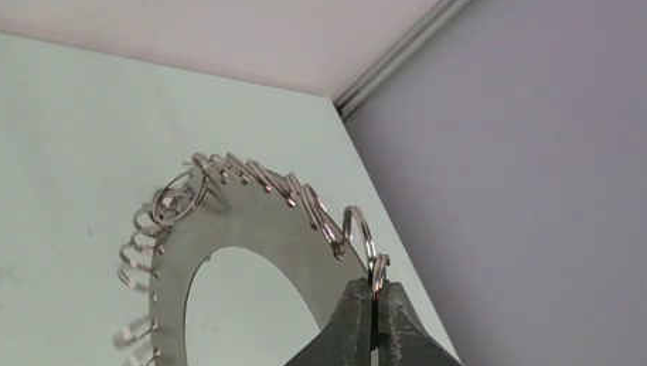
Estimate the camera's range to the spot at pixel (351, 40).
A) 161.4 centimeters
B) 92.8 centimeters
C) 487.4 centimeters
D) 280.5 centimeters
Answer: B)
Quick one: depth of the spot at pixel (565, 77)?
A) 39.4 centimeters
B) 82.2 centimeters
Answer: B)
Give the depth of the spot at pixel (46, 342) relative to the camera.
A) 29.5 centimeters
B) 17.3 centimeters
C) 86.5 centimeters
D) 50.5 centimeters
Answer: D)
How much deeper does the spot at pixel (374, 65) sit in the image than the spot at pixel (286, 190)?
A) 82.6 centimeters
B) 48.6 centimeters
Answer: A)
